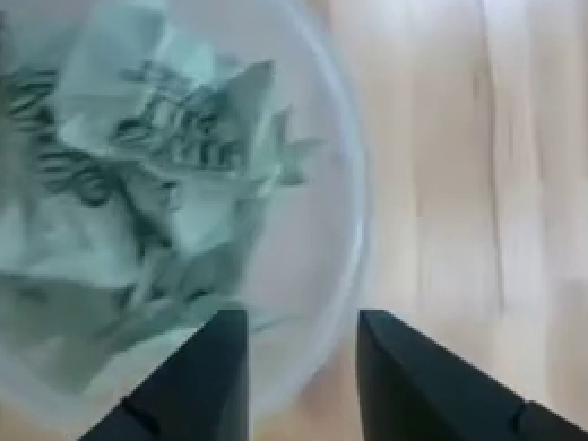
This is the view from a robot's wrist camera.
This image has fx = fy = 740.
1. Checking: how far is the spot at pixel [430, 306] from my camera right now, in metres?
0.313
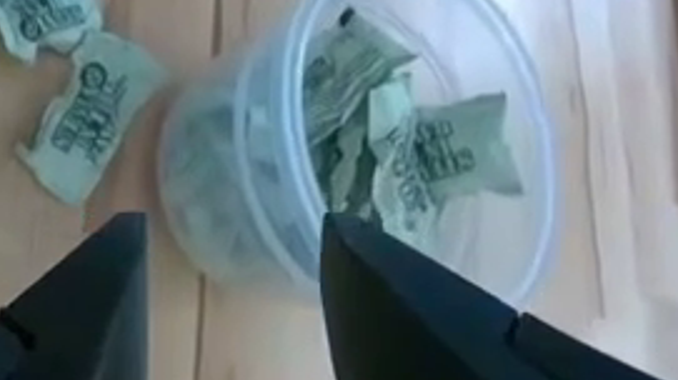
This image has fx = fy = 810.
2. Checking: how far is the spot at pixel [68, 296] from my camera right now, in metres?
0.077
